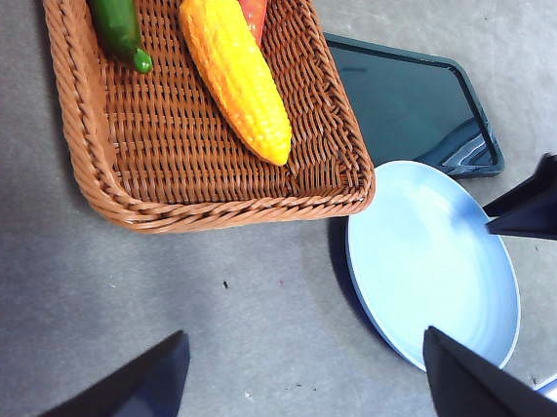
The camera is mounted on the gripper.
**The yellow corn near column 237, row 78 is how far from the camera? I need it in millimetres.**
307 mm.

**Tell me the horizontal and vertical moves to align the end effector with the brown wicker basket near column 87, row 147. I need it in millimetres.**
110 mm left, 34 mm up.

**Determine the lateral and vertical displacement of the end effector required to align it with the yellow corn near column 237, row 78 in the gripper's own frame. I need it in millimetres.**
50 mm left, 65 mm up.

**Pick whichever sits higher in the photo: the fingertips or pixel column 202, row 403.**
The fingertips.

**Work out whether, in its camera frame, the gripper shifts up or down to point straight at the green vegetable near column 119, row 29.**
Up.

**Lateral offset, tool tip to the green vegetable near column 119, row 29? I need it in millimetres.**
123 mm left.

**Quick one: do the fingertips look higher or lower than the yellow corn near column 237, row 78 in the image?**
Lower.

